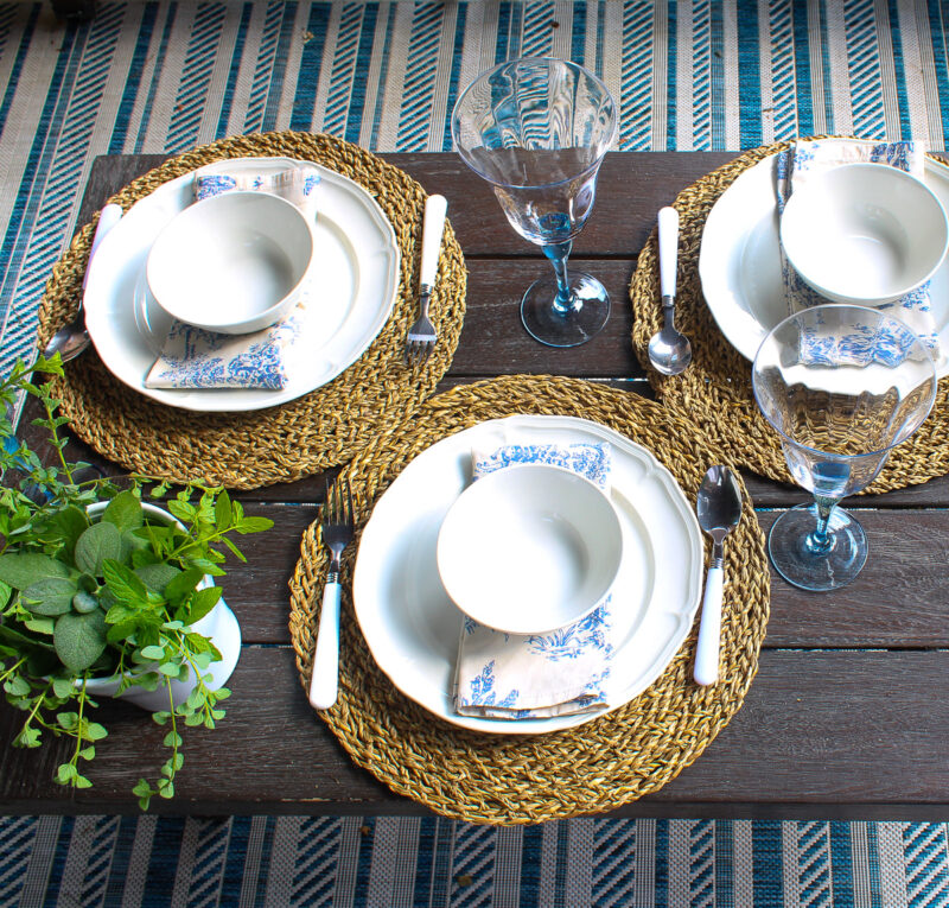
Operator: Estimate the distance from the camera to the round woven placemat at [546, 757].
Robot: Estimated at 1035mm.
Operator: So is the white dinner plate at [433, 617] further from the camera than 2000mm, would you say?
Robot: no
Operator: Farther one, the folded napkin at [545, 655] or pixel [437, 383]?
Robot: Pixel [437, 383], it's more distant.
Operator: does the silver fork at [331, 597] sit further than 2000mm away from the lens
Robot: no
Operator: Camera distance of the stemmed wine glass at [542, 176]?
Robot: It's about 1168mm away.
